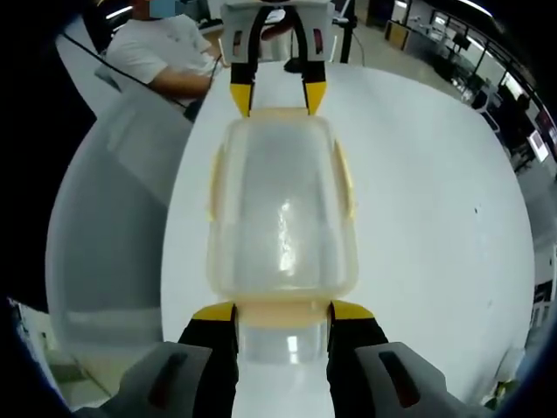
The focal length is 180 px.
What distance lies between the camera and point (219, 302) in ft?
0.683

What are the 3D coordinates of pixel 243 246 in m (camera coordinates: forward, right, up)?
(0.186, -0.036, -0.038)

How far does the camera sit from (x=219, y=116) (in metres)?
0.333

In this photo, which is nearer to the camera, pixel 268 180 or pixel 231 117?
pixel 268 180

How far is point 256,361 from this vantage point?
17.5 centimetres

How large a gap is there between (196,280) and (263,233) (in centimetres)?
12.3

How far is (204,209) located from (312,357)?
252mm

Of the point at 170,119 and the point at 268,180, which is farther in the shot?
the point at 170,119

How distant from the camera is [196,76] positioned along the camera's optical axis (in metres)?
0.451

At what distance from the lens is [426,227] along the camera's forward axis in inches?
8.72

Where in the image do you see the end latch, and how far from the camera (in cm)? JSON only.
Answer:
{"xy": [283, 312], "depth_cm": 10.9}

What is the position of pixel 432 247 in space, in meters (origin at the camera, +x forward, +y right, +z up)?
(0.209, 0.238, -0.057)

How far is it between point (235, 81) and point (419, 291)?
347 mm

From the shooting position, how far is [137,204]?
231 millimetres

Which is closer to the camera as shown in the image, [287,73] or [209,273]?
[209,273]

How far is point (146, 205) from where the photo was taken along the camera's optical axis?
0.247 metres

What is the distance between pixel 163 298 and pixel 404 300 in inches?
13.49

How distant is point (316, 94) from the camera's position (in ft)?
0.513
